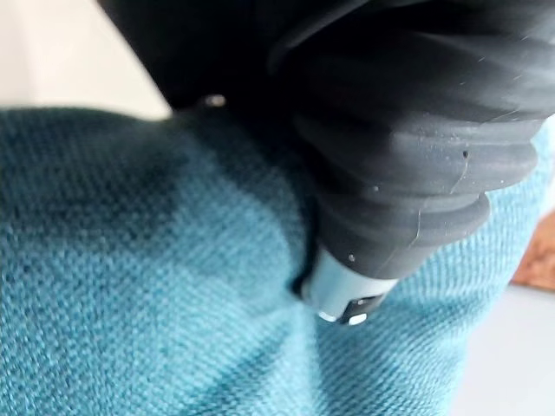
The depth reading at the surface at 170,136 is 71 millimeters.
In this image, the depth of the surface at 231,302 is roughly 72 millimeters.
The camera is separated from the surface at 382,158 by 52 millimeters.
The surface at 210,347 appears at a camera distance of 71 millimeters.
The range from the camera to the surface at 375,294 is 73 millimeters.
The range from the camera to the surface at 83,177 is 65 millimeters.
